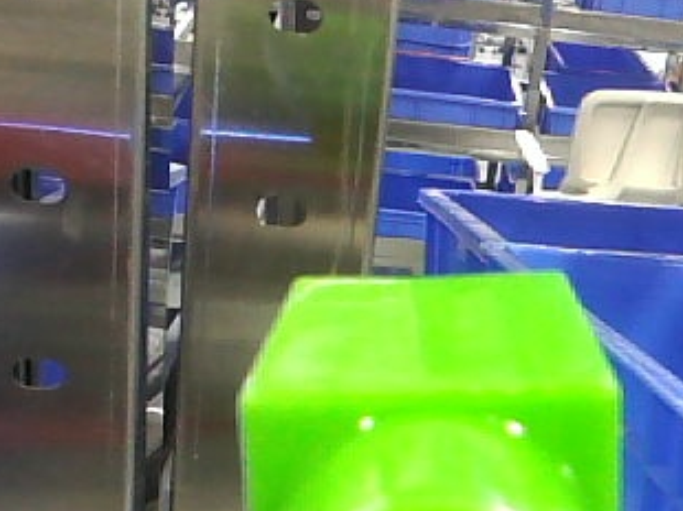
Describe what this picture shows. A bright green, box-shaped object is in the foreground beside metal uprights with oval holes, with blue bins on racks and a pale chair-like back behind.
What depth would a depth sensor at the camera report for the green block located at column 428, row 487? 8.4 cm
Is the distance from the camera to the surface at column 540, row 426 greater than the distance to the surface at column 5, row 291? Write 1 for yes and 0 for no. 0
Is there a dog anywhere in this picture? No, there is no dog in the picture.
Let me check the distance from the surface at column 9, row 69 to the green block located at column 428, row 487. 18.5 cm
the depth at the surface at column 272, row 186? 28.1 cm
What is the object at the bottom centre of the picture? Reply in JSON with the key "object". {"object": "bright green block-shaped item with a rounded front"}
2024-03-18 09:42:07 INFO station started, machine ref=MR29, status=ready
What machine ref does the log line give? The machine ref in the log line is MR29.
